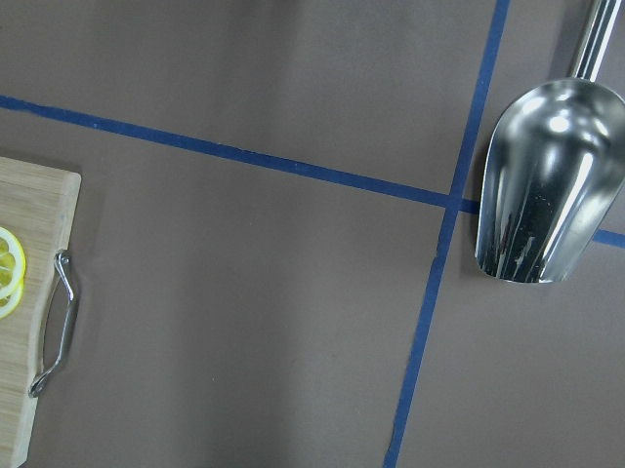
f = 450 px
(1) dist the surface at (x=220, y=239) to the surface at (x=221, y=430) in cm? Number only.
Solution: 15.3
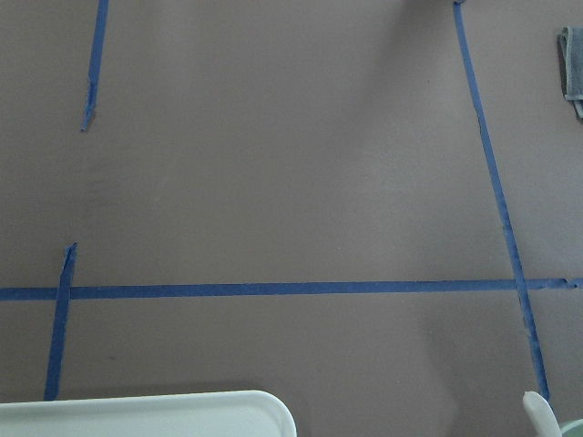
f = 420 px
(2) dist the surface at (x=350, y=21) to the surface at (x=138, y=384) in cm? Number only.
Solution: 42.1
